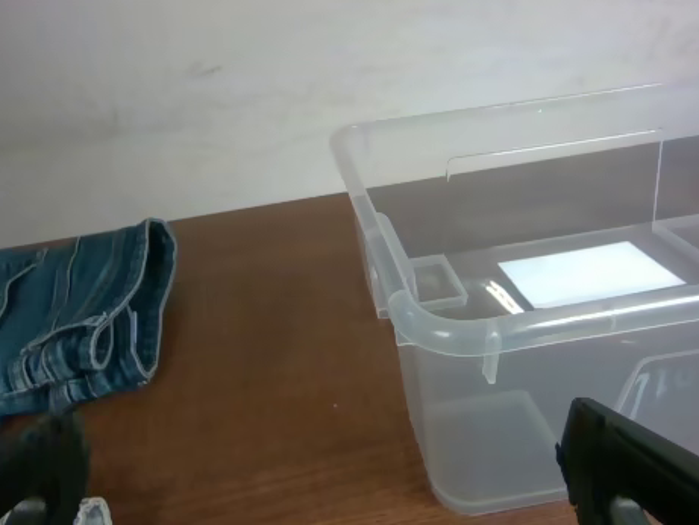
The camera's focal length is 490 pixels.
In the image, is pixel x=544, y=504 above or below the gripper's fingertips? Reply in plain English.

In the image, pixel x=544, y=504 is below the gripper's fingertips.

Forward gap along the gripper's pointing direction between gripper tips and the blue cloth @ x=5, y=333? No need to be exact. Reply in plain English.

9 inches along the approach axis.

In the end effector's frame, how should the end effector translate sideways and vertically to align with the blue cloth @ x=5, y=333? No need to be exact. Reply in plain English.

The gripper should go 10 inches to the left and 6 inches down.

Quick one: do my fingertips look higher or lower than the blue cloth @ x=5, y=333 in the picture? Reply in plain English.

In the picture, the fingertips appear lower than the blue cloth @ x=5, y=333.

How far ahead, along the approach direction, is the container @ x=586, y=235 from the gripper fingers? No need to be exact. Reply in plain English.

I'd say 14 inches.

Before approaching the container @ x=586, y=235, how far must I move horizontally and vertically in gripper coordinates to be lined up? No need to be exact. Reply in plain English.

The alignment correction needed for the container @ x=586, y=235 in the end effector's frame is 9 inches to the right and 5 inches down.

